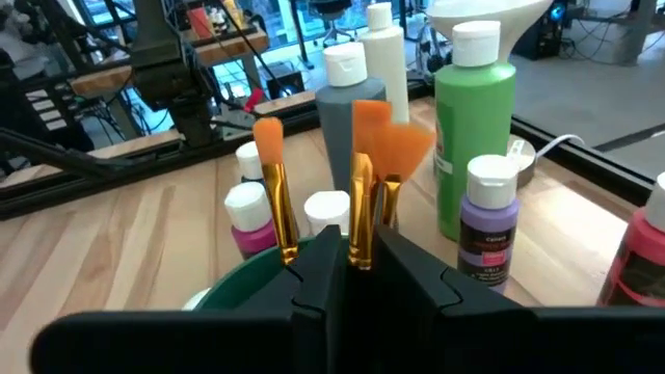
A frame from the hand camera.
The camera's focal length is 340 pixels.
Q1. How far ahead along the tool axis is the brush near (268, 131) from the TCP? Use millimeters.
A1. 21mm

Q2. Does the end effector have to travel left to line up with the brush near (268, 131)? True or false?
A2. true

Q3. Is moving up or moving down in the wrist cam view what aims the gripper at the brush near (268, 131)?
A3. up

